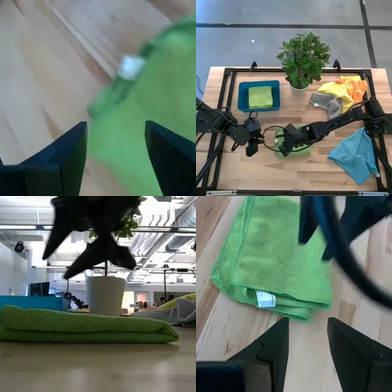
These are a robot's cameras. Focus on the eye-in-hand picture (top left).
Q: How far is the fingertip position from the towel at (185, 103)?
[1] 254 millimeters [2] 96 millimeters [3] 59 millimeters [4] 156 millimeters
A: 2
